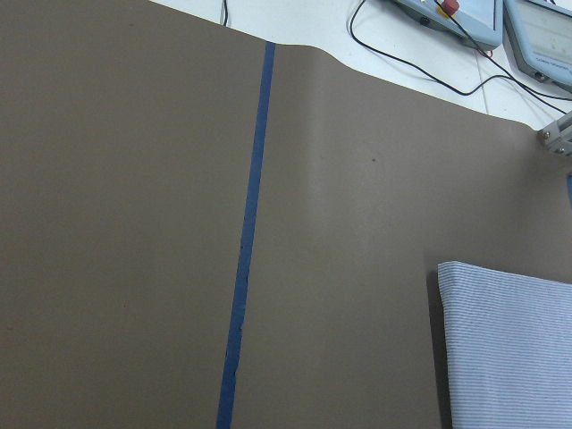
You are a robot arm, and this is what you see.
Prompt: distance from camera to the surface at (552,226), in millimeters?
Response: 474 millimeters

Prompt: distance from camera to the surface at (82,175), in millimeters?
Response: 315 millimeters

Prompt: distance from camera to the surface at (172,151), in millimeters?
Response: 349 millimeters

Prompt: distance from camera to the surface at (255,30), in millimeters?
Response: 594 millimeters

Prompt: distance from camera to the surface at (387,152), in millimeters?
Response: 434 millimeters

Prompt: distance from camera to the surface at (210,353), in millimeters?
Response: 293 millimeters

